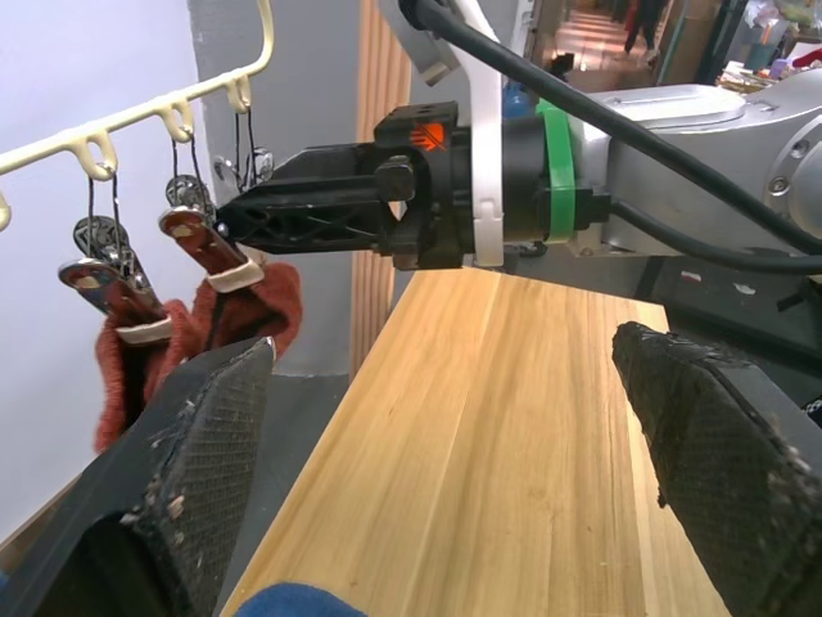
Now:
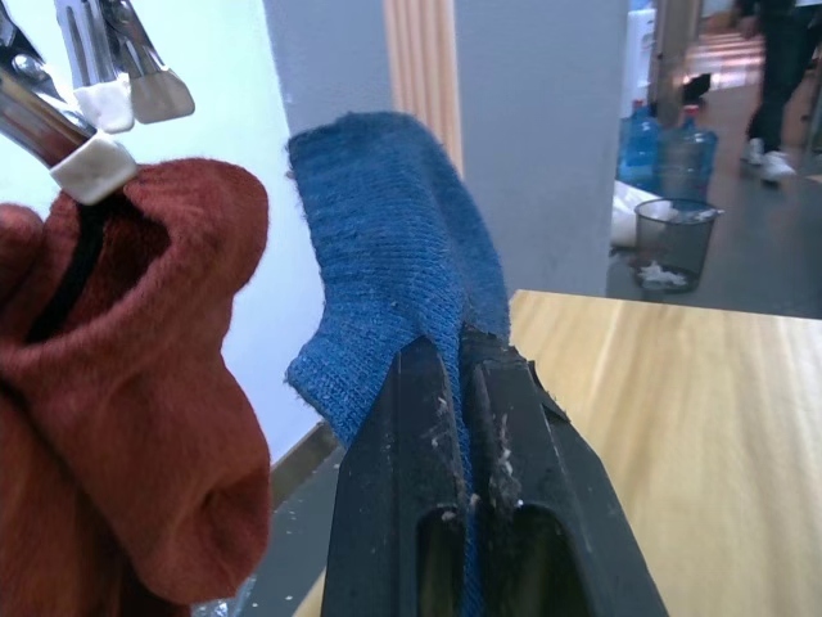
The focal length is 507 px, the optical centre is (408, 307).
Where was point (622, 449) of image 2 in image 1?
[499, 377]
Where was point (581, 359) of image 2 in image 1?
[472, 316]
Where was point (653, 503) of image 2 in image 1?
[516, 410]
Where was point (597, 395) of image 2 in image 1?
[484, 342]
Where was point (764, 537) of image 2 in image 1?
[575, 427]
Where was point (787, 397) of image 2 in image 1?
[597, 347]
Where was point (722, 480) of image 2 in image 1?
[556, 396]
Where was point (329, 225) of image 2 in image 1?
moved
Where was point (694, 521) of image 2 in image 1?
[539, 420]
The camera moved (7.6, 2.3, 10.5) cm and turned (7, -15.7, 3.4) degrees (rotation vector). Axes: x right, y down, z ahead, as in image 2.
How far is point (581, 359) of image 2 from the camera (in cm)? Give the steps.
Match in image 1: (472, 316)
Lens distortion: small
Corrected for the turn = (472, 316) rotated by (-7, 15.7, -3.4) degrees = (626, 373)
Disparity in x = 626 - 581 = 45 px
Pixels from centre = 626 - 408 = 218 px
Depth = (focal length * move right - pixels from centre * move ahead) / disparity = (507 * 7.6 - 218 * 10.5) / 45 = (3853.2 - 2289) / 45 = 1564.2 / 45 = 34.8 cm
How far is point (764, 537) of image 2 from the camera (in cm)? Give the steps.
Match in image 1: (575, 427)
Lens distortion: too large to triangulate
Depth: about 22.4 cm
